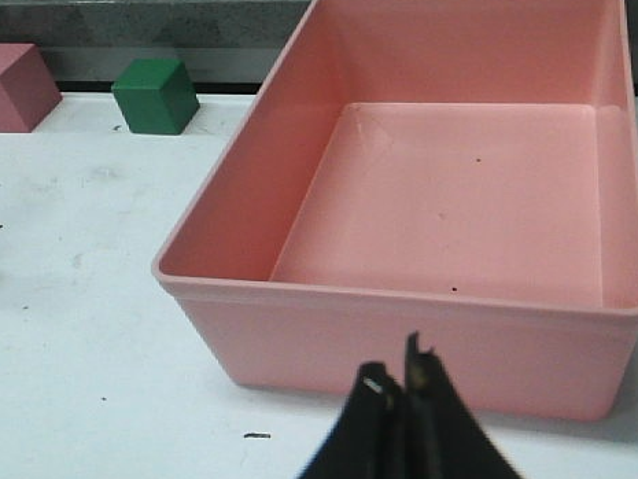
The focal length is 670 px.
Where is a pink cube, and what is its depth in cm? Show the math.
Pixel: (4, 85)
Edge pixels: (8, 44), (8, 131)
Span in pixels = 131 - 44 = 87 px
Real span: about 8.0 cm
Depth = focal length * real span / span in pixels = 670 * 8.0 / 87 = 61.6 cm
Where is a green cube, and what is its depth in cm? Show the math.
Pixel: (154, 92)
Edge pixels: (155, 59), (155, 133)
Span in pixels = 133 - 59 = 74 px
Real span: about 6.6 cm
Depth = focal length * real span / span in pixels = 670 * 6.6 / 74 = 59.8 cm
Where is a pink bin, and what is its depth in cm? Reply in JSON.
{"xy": [428, 174], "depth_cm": 52.5}
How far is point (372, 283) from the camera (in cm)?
44.9
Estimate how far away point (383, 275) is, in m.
0.454
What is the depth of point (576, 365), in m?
0.322
